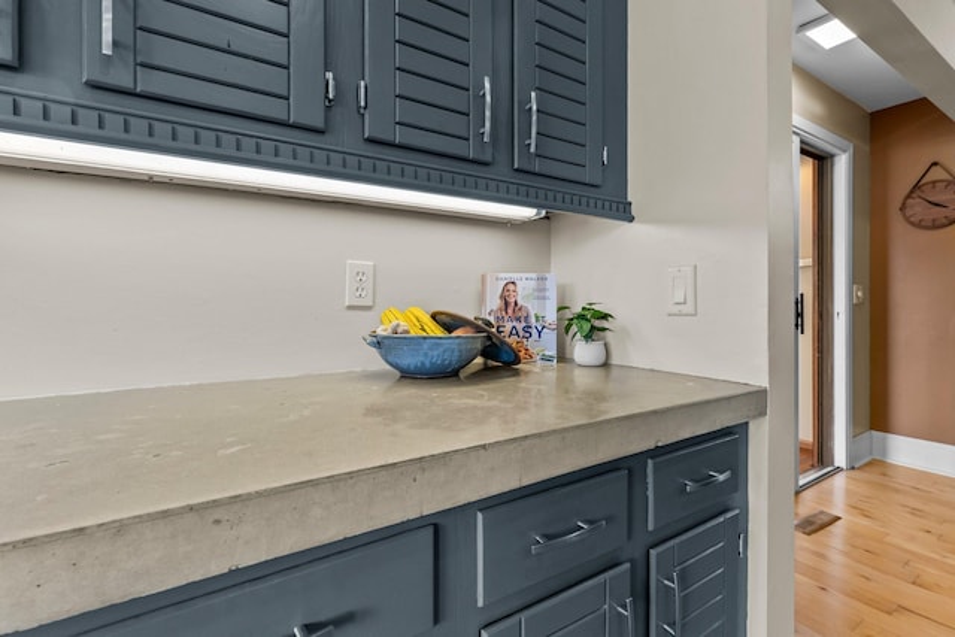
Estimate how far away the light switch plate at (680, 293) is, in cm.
126.0
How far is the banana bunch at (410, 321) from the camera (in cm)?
118.0
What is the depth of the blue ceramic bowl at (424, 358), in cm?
109.1
